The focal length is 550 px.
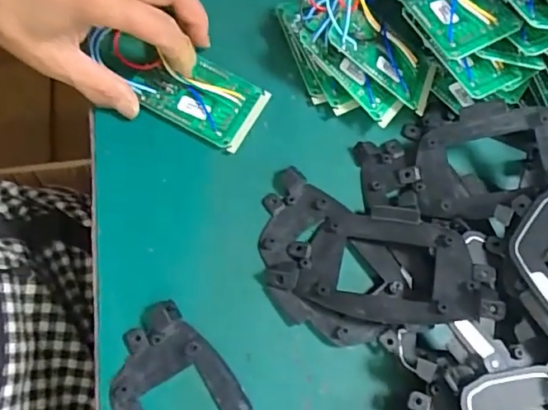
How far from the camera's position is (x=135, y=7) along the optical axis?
0.31 metres

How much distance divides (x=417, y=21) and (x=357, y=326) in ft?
0.60

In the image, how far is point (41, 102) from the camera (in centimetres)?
112.6

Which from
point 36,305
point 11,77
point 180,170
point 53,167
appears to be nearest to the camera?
point 180,170

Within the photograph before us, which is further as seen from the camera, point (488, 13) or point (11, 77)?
point (11, 77)

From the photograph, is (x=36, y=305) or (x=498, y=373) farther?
(x=36, y=305)

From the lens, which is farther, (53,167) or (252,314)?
(53,167)

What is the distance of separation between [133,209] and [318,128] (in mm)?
128

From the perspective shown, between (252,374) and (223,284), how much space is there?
0.05 metres

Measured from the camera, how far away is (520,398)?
0.905ft

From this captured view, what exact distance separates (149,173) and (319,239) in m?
0.11

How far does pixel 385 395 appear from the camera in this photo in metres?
0.32

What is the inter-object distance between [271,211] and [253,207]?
0.44 inches

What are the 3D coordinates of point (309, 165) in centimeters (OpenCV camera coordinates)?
(2.3, -2.6, 35.2)

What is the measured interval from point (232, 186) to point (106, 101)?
0.09 m

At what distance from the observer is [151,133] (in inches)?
14.00

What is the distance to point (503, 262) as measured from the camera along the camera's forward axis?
0.31m

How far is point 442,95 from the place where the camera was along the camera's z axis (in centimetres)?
36.7

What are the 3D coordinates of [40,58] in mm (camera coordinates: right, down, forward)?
(-133, -83, 320)

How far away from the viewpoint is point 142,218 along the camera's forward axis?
34.2 centimetres

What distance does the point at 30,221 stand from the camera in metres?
0.48

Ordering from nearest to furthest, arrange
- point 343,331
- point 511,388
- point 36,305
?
point 511,388, point 343,331, point 36,305

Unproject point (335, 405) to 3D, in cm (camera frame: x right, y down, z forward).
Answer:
(3.5, 11.3, 31.4)
